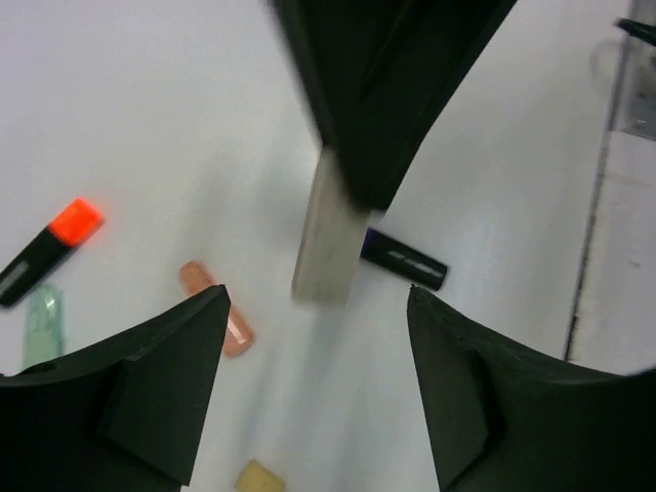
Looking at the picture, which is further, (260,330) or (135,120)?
(135,120)

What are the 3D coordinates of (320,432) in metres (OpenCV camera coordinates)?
(-0.009, 0.148, 0.319)

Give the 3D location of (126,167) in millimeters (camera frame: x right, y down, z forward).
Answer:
(-181, -69, 351)

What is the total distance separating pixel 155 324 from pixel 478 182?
32.3cm

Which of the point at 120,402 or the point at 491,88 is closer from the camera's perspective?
the point at 120,402

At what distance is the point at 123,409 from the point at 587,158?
0.42m

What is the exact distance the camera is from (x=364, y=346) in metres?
0.33

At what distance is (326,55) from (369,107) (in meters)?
0.02

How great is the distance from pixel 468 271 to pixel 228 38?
0.31m

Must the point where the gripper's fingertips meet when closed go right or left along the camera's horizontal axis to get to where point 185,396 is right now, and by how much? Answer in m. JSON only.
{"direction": "left", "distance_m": 0.034}

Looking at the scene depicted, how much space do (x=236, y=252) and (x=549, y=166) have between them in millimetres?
294

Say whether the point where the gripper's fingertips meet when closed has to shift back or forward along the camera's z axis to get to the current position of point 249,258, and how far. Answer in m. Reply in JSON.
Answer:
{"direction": "forward", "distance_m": 0.192}

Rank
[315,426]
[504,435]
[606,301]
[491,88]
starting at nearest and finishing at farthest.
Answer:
[504,435] → [315,426] → [606,301] → [491,88]

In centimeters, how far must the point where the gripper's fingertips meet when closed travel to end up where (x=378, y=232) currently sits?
19.7

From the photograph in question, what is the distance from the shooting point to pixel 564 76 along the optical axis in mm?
385

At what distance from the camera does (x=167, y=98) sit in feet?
1.20

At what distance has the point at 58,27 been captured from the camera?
1.222ft

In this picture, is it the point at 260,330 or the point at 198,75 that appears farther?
the point at 198,75

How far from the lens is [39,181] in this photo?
346 mm

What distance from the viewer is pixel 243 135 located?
36.1cm

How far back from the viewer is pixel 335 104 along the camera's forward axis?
4.28 inches

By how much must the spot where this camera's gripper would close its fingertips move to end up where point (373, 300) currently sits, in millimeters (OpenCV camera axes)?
(42, 27, 190)

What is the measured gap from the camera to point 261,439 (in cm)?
31.7

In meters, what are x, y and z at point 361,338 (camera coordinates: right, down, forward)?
(0.024, 0.077, 0.334)

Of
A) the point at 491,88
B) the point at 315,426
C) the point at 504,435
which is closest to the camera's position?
the point at 504,435

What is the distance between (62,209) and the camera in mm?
342

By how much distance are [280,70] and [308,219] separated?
0.29 metres
